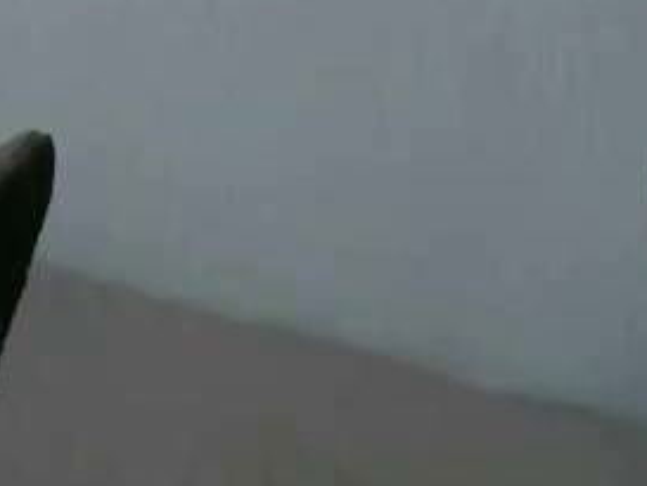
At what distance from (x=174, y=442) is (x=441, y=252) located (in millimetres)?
287

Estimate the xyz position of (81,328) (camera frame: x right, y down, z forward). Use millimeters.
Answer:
(-206, 54, 650)

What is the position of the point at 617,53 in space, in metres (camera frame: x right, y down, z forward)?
(0.258, -0.126, 0.678)

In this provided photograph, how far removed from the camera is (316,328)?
0.741 metres

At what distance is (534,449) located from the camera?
0.675m

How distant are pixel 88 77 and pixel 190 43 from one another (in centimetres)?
10.0

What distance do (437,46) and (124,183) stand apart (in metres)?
0.306

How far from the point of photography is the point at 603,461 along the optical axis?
0.687 meters

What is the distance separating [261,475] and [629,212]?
383mm

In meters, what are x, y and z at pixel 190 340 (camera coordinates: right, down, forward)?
(-0.117, 0.063, 0.677)

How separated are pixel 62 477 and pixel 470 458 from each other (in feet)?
1.056

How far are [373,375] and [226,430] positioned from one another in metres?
0.165

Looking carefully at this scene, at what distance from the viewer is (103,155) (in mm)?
714

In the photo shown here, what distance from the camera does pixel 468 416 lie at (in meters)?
0.689

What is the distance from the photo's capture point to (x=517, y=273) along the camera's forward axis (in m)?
0.727

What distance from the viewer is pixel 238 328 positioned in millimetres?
717

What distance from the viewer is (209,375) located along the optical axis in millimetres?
647

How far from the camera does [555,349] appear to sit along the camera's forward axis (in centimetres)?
74.3
